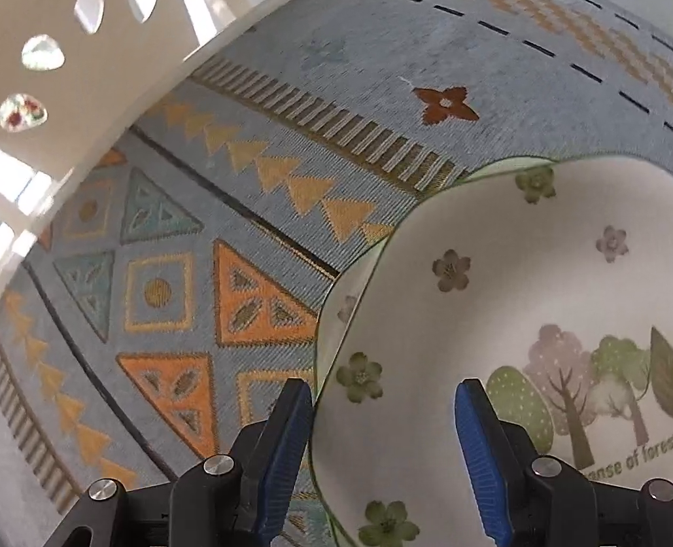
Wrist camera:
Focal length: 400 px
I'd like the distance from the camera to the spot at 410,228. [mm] About 139 millimetres.
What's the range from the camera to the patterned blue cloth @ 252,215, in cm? I'd estimate 21.4 centimetres.
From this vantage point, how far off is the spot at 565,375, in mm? Around 139 millimetres.
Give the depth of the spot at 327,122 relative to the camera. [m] Looks like 0.229 metres.
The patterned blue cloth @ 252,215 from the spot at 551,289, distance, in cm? 15.3 centimetres
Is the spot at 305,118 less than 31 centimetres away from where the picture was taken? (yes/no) Yes.
